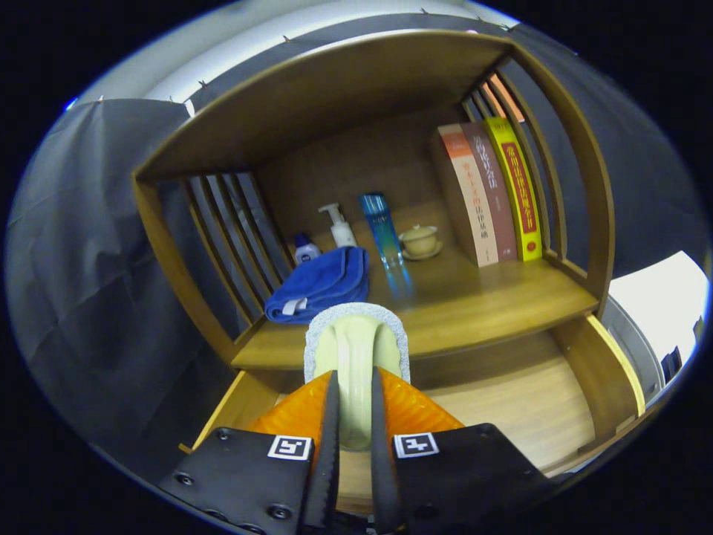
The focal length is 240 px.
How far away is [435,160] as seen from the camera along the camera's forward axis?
1.426 feet

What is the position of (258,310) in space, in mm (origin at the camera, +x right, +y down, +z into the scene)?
(-204, 103, 472)

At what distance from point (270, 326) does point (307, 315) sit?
9.7cm

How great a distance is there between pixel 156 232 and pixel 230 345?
250mm

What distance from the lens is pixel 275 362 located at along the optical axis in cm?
31.7

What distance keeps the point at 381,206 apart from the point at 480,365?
1.303ft

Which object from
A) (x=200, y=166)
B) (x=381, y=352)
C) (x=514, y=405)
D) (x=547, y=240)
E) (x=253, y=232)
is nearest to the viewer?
(x=381, y=352)

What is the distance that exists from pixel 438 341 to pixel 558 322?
15.4 centimetres

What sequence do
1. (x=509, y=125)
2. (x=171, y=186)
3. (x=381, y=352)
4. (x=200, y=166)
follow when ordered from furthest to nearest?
(x=171, y=186) > (x=200, y=166) > (x=509, y=125) > (x=381, y=352)

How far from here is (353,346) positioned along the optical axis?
0.457 ft

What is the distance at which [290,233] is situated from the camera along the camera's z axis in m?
0.62

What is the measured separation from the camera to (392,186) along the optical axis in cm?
52.6

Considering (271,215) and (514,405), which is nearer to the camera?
(514,405)

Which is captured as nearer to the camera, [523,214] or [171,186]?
[523,214]

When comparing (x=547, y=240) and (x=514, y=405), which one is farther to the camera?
(x=547, y=240)

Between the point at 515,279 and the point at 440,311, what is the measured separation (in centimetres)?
13.8

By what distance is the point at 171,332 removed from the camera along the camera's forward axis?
613 millimetres

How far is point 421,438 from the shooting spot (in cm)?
5.9

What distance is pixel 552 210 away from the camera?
28.1 cm

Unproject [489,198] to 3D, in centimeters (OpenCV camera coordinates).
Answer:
(21.5, -13.1, 33.7)

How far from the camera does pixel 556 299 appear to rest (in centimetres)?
23.1

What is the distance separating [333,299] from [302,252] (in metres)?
0.25

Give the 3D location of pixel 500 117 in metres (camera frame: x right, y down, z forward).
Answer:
(0.227, -0.278, 0.261)
